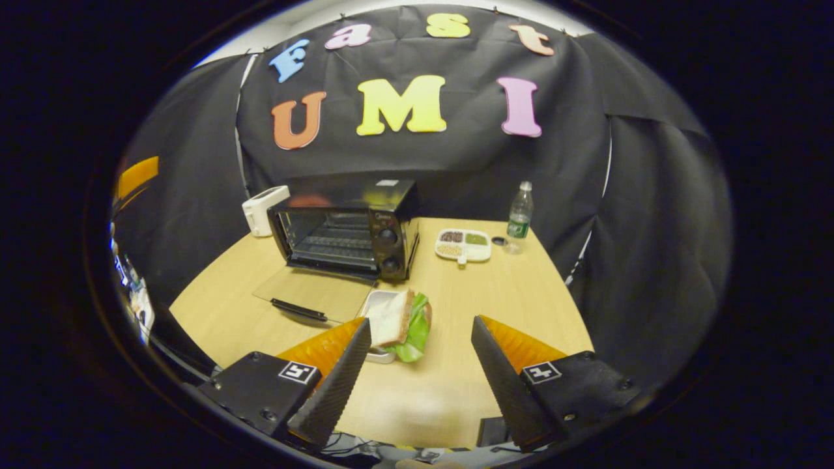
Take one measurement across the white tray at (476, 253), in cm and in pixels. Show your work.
Actual size ~ 15.6 cm
Edges: (434, 246), (490, 246)
Size in the image = 490 - 434 = 56 px
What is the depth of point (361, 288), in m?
0.43
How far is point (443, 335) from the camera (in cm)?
32.5
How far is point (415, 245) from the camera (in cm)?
53.6
